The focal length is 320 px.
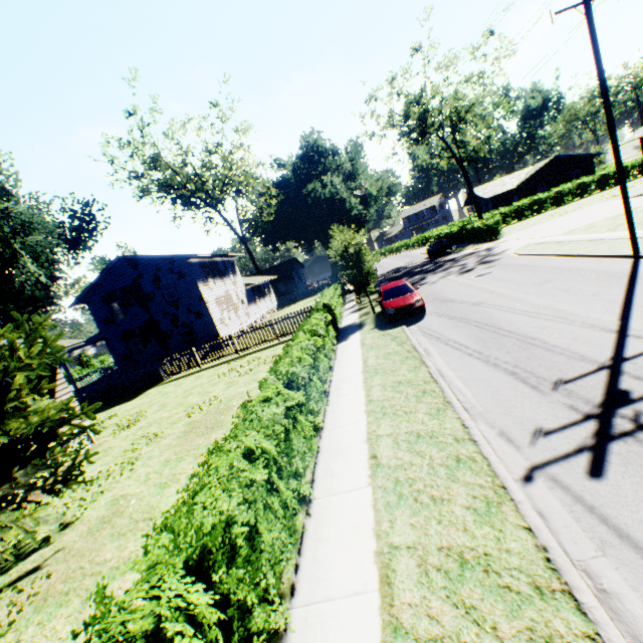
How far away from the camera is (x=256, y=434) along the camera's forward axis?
529 cm

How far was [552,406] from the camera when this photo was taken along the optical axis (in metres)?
5.96

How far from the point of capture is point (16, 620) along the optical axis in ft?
18.6

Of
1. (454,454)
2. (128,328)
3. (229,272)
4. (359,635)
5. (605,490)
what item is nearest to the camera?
(359,635)

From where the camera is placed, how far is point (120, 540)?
6859mm

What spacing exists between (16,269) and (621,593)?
35.8 meters

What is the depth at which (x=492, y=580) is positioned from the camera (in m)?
3.49

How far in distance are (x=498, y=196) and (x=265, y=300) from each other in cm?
4586

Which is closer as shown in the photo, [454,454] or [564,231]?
[454,454]

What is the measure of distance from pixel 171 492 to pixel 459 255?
30.7 m

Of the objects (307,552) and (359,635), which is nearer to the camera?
(359,635)

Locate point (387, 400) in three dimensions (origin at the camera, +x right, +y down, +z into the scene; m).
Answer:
(1.69, 2.03, 8.27)

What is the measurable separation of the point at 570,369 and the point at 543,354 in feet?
3.38

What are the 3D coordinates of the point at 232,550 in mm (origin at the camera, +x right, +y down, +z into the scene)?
(-999, 2567, 3611)

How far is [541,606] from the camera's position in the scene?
3.13 m

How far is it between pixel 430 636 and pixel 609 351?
685 cm

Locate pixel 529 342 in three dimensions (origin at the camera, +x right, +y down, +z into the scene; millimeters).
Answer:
(5648, 558, 8711)

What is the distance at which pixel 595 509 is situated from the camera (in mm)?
3922

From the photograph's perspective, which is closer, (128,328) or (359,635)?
(359,635)

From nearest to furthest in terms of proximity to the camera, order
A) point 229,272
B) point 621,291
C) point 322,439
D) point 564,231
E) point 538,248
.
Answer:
point 322,439 < point 621,291 < point 538,248 < point 564,231 < point 229,272

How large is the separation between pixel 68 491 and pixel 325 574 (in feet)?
34.3

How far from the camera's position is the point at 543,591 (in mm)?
3236

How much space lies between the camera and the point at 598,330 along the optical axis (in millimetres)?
8000
